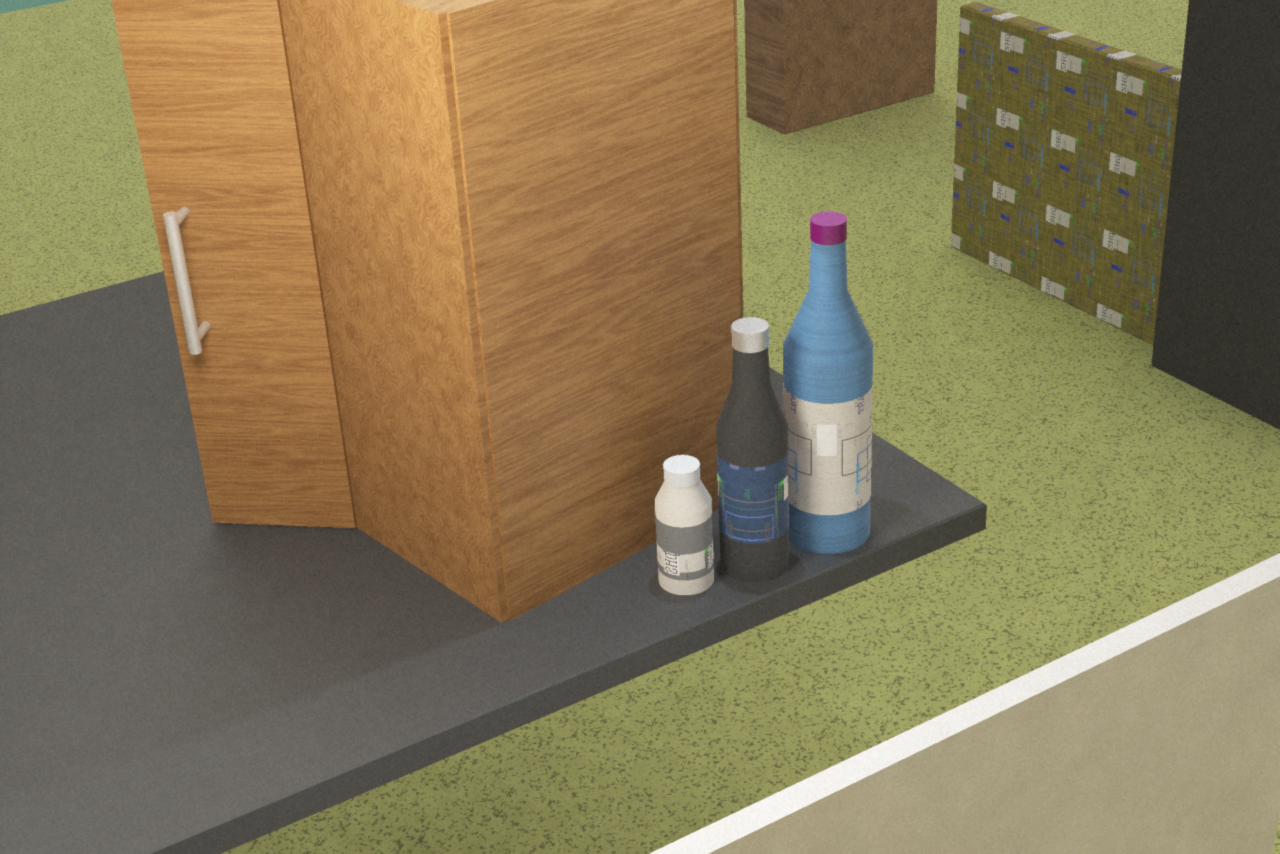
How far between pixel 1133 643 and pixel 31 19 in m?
4.986

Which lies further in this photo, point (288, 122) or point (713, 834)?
point (288, 122)

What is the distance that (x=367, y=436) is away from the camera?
158.7 centimetres

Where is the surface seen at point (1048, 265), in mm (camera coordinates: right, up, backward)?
(788, 312, -3514)

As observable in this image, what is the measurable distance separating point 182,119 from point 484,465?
377 mm

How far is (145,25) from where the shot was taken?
1.447 meters

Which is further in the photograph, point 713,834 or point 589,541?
point 589,541

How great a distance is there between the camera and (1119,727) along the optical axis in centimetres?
128.5

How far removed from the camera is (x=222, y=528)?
5.507 feet

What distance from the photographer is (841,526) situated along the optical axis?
5.191ft

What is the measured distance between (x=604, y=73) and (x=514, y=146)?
0.097 m

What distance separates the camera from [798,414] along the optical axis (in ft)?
5.049

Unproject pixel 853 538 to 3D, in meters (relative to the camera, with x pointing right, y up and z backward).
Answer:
(0.187, -0.098, -1.594)

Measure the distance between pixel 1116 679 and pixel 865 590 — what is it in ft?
4.762

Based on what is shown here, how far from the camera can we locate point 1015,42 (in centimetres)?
340.5

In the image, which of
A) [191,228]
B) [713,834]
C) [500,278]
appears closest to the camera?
[713,834]

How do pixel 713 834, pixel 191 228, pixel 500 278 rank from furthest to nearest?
pixel 191 228, pixel 500 278, pixel 713 834

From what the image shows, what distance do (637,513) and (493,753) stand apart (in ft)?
3.033

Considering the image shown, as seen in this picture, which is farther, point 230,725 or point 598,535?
point 598,535

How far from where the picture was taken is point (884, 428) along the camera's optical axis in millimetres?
3124

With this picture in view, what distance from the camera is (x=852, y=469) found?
1.558 meters

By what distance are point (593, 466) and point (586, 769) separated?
3.112 feet

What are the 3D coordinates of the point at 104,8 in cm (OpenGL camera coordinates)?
(-164.3, 128.4, -558.5)
